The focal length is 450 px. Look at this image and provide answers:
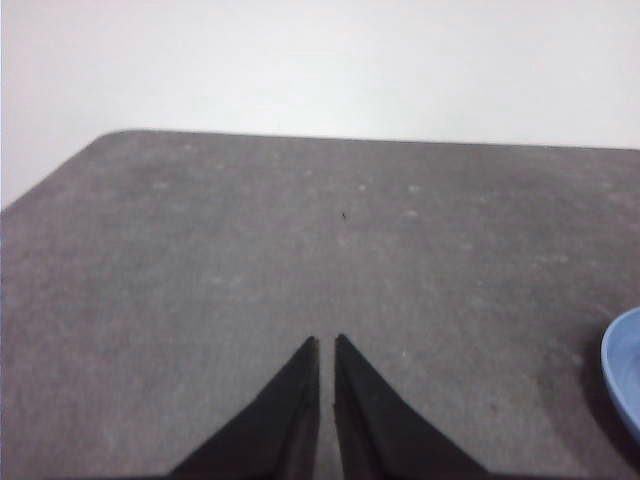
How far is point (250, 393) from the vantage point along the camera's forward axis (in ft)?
0.90

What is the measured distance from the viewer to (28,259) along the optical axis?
38.7 cm

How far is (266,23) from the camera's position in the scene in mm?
644

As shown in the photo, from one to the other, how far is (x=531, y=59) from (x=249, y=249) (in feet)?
1.79

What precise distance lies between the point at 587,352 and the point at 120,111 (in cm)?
68.3

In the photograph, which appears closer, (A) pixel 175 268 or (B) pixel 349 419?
(B) pixel 349 419

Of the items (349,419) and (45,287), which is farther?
(45,287)

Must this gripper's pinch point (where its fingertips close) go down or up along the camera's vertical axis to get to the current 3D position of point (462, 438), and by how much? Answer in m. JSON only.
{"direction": "down", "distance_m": 0.081}

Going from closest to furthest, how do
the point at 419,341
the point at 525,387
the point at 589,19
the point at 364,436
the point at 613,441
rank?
the point at 364,436, the point at 613,441, the point at 525,387, the point at 419,341, the point at 589,19

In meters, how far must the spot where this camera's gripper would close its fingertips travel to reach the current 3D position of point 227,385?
0.18

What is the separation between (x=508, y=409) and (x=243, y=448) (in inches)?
9.70

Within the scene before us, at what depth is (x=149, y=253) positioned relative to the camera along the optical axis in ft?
1.33

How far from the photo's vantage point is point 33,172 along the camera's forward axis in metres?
0.73

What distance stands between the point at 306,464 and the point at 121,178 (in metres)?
0.53

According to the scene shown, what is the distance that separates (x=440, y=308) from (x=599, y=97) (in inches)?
22.79

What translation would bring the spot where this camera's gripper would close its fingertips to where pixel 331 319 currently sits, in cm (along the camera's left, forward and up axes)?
(-0.2, 21.6, -3.0)

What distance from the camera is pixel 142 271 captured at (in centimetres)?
38.1

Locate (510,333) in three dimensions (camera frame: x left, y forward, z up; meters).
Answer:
(-0.135, 0.337, -0.069)

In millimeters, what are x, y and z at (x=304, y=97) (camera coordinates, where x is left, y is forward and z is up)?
(36, 702, 221)

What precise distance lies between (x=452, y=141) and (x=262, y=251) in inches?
18.12

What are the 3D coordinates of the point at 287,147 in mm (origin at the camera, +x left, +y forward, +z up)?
(61, 686, 141)

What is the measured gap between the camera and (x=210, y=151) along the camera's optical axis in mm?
651

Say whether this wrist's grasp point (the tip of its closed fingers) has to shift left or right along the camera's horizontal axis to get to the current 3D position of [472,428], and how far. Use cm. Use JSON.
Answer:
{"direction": "right", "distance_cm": 8.2}

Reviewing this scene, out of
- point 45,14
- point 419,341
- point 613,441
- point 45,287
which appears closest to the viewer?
point 613,441

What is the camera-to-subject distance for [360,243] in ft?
1.45

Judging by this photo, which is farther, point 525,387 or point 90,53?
point 90,53

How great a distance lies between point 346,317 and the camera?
343 millimetres
